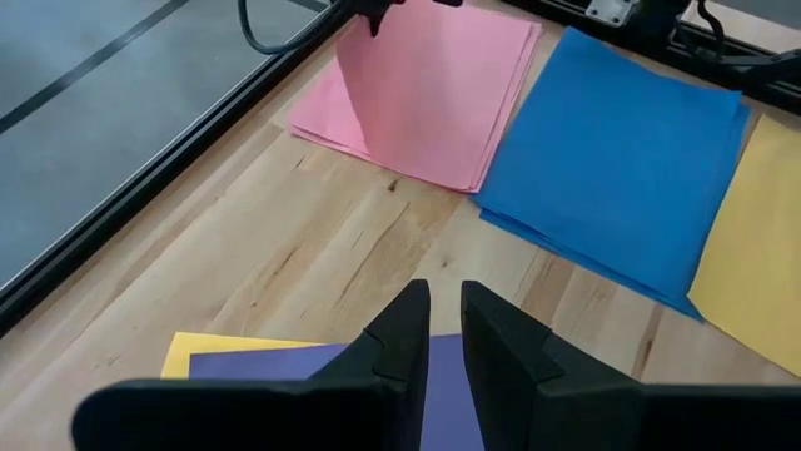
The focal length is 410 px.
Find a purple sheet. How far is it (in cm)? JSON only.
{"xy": [452, 432], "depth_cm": 32.7}
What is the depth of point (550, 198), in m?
0.435
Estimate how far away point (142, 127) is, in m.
1.592
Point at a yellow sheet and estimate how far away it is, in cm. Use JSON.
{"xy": [746, 286], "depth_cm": 39.2}
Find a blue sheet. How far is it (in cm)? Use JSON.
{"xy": [610, 174], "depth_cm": 45.2}
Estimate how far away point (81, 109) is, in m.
1.628
